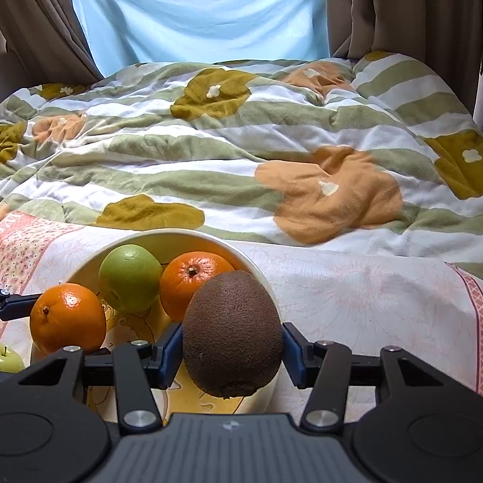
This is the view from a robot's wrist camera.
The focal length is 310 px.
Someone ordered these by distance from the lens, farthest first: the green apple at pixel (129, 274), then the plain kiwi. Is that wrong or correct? correct
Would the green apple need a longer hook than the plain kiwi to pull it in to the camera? yes
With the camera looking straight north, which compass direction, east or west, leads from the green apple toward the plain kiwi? east
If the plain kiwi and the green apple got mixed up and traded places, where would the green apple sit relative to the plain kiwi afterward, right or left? right
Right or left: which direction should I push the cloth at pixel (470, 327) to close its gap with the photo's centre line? left
